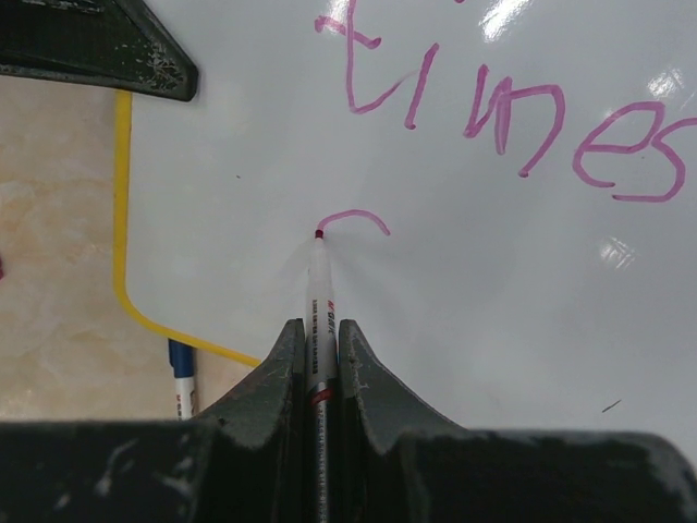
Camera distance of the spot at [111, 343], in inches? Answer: Depth: 10.4 in.
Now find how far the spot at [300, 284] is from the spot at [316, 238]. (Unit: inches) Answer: Roughly 1.0 in.
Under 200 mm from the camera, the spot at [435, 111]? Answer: Yep.
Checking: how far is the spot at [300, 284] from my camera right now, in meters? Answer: Somewhere near 0.210 m.
